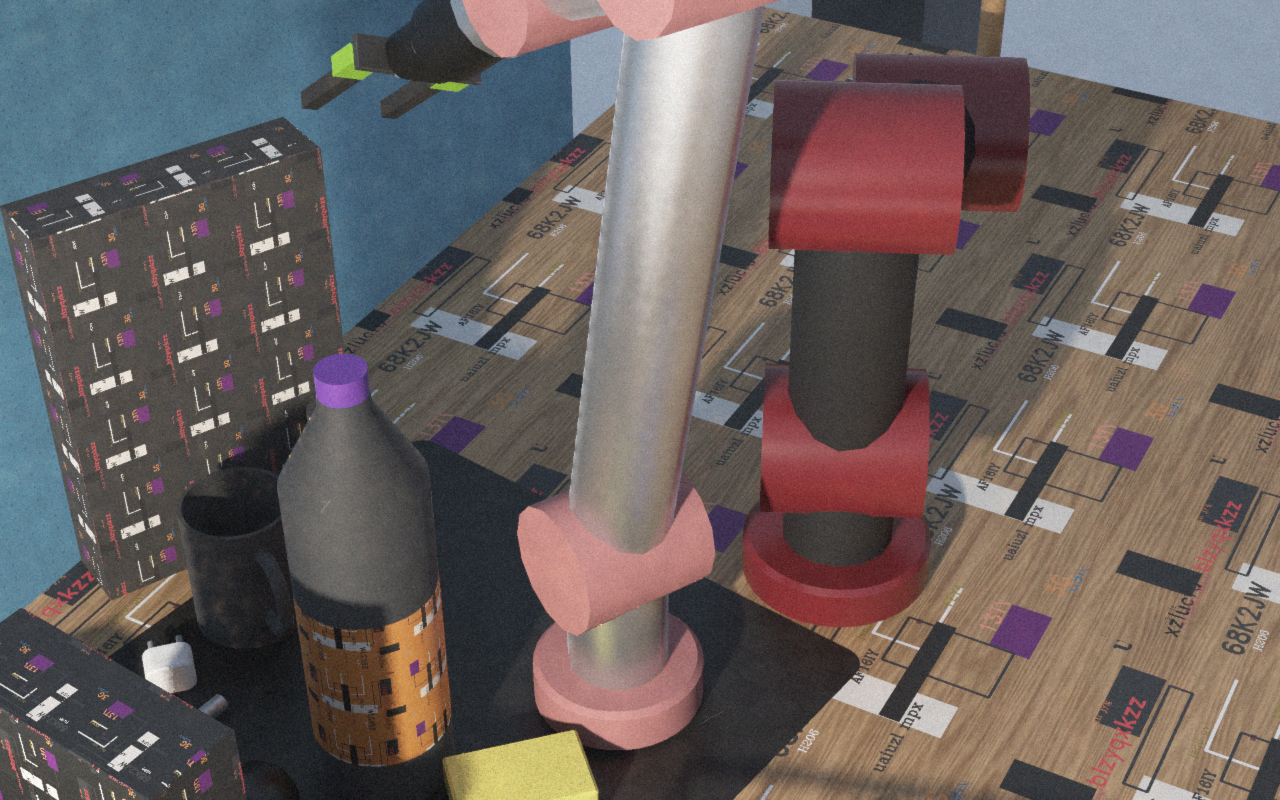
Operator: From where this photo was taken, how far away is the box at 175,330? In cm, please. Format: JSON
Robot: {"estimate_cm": 135}
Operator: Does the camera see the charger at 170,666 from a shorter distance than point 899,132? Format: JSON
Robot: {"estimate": false}
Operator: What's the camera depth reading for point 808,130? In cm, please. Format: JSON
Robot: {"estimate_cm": 116}
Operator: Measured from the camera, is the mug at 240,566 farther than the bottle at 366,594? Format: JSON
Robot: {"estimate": true}
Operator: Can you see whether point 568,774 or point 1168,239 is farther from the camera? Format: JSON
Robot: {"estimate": "point 1168,239"}
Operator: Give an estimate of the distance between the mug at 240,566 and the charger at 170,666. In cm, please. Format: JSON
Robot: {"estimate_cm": 8}
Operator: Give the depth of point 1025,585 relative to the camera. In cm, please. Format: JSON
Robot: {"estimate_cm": 143}
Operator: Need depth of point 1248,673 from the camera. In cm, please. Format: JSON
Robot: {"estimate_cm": 136}
